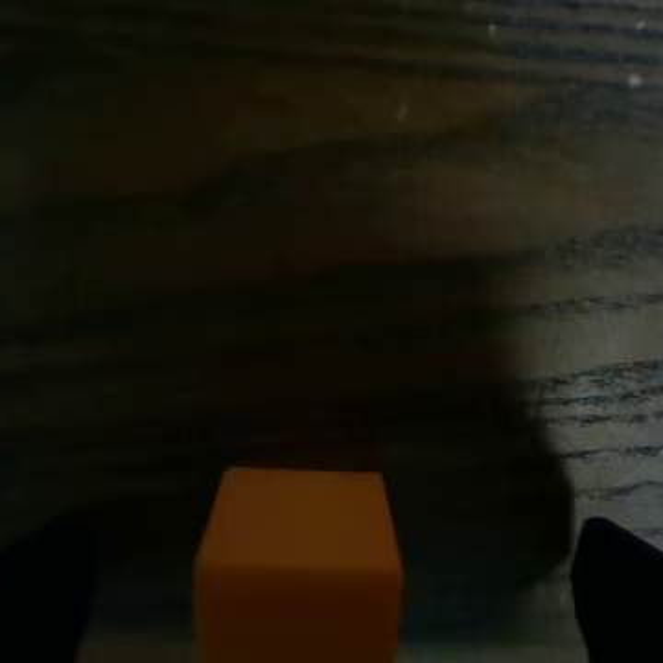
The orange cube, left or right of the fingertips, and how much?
0.002 m left
